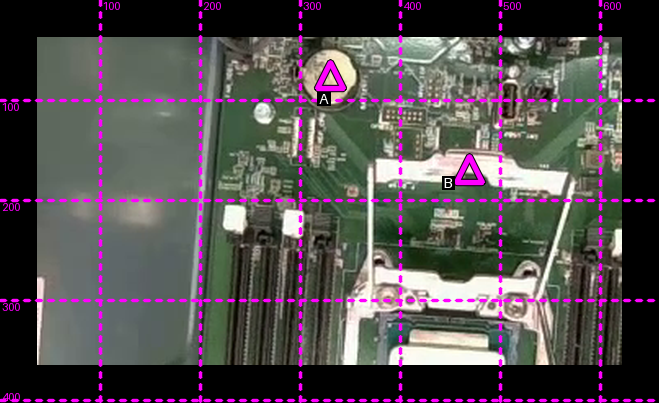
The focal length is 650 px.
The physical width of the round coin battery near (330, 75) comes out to 2.2cm.
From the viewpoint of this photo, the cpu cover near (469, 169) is 23.8cm away.
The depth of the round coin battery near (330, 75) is 23.4cm.
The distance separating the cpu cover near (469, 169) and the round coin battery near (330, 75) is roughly 6.1cm.
